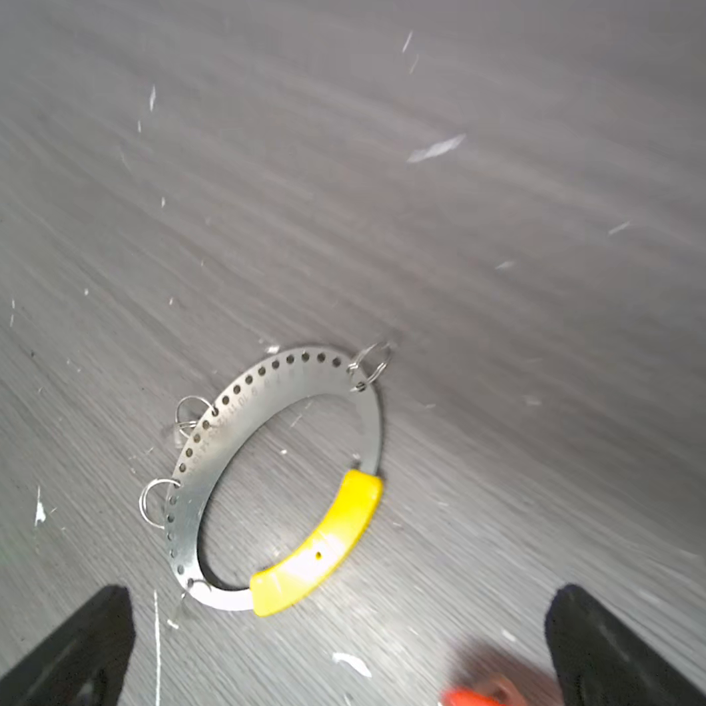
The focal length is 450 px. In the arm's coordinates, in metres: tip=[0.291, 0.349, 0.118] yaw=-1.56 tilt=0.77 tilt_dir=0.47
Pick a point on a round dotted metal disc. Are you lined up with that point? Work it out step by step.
Round dotted metal disc: at (302, 373)
Going straight down, the gripper lands at: (434, 530)
Offset right in the image ~ -0.060 m
Offset up in the image ~ 0.065 m
Image right, in the arm's axes = (cos(yaw), sin(yaw)) = (cos(-1.56), sin(-1.56)) = (0.011, -1.000)
Image up, in the arm's axes = (-sin(yaw), cos(yaw)) = (1.000, 0.011)
Move = offset right * image right + offset up * image up = -0.060 * (0.011, -1.000) + 0.065 * (1.000, 0.011) = (0.064, 0.061) m
New position = tip + move = (0.291, 0.349) + (0.064, 0.061) = (0.355, 0.410) m
Distance to move = sqrt(0.064**2 + 0.061**2) = 0.088 m
Lined up (within 0.02 m)? 0.088 >= 0.02, so no
